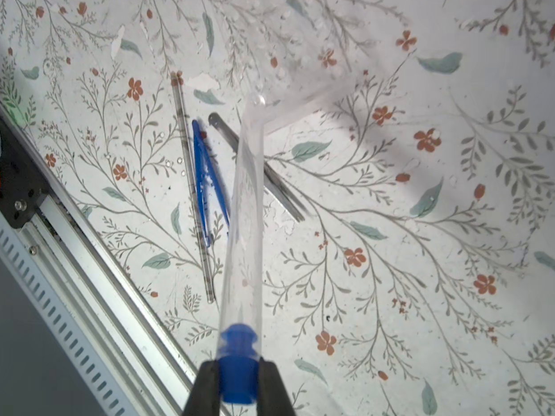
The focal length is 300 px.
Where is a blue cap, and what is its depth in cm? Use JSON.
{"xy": [237, 355], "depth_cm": 9.2}
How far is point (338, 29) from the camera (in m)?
0.229
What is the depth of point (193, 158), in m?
0.277
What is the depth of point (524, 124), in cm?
19.9
